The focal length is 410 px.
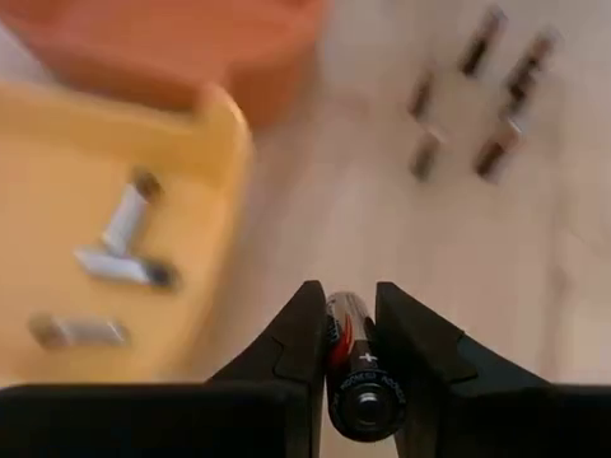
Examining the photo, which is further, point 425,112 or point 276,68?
point 425,112

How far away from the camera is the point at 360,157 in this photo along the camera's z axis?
27.2cm

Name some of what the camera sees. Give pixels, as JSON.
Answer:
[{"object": "copper-red band", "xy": [345, 333]}]

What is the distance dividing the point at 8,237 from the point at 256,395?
260 mm

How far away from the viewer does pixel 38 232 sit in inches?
9.37

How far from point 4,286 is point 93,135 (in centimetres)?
9.5

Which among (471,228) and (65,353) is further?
(471,228)

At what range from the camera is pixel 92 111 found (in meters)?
0.225

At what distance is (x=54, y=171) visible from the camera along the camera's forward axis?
254 mm

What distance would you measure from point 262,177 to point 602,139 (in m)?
0.241

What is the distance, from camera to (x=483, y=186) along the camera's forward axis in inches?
10.46

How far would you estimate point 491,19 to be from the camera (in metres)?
0.277

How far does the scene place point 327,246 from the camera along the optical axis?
0.805 ft

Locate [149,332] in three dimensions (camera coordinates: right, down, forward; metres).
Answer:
(-0.081, 0.054, 0.215)

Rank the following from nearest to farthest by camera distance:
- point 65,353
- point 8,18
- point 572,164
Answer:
point 65,353, point 8,18, point 572,164

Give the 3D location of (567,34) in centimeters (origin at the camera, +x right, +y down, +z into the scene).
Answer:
(21.2, -15.7, 32.6)

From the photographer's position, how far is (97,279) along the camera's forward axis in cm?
22.7

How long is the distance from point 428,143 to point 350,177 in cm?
6.0
